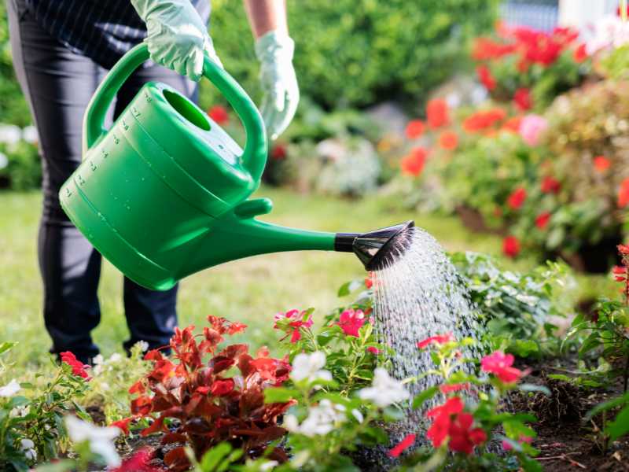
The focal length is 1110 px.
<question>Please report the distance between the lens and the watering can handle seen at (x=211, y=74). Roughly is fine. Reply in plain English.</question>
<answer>It's 5 ft away.</answer>
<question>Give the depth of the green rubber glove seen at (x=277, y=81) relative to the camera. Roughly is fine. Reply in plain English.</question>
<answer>Its depth is about 7 ft.</answer>
